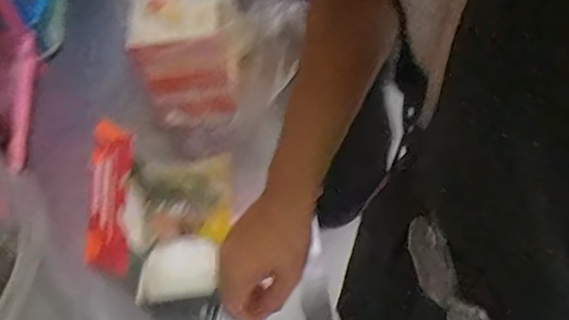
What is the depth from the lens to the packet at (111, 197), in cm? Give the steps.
Opposite edges: (111, 120), (106, 272)
Actual size parallel to the image plane ≈ 16.3 cm
Size in pixels = √((111 − 106)² + (272 − 120)²) = 152 px
Focal length ≈ 590 px
Depth = focal length × actual size / size in pixels = 590 × 16.3 / 152 = 63.3 cm
